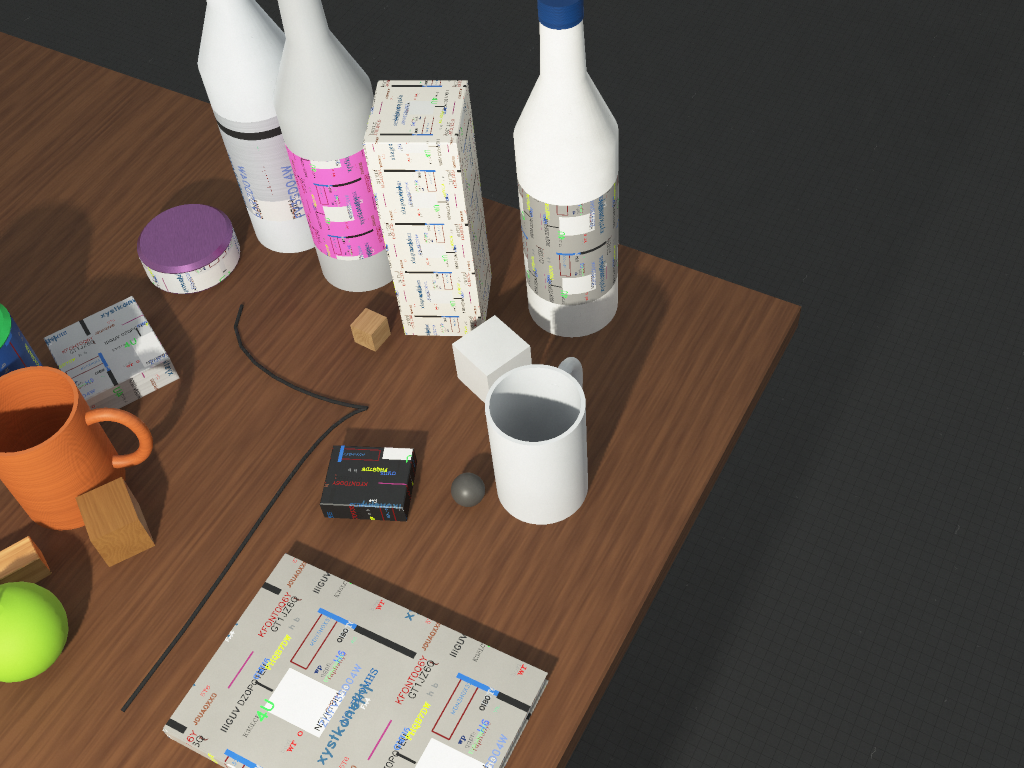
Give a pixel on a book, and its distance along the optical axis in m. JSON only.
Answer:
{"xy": [352, 685], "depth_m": 0.769}

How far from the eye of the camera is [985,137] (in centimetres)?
229.4

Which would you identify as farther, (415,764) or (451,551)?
(451,551)

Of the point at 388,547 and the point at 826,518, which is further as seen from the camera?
the point at 826,518

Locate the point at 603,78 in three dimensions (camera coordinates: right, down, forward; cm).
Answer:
(19.8, -66.0, 248.9)

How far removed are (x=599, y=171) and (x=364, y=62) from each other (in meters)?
1.89

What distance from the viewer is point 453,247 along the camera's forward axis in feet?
2.89

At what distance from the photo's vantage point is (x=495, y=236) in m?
1.03

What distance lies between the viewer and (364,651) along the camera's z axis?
78.3cm

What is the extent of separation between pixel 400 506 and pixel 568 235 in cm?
23.7

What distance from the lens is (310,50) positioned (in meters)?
0.83

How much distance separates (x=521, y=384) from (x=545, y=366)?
24 millimetres

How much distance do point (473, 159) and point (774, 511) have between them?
1.10 metres

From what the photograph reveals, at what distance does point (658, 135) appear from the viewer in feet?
7.76

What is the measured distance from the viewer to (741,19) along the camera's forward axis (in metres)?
2.58

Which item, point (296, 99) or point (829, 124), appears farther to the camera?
point (829, 124)

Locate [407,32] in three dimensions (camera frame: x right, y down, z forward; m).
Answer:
(-0.239, -0.805, 2.638)

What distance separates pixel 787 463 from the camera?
1.86m

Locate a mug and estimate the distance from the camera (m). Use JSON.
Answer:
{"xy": [537, 416], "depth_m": 0.855}
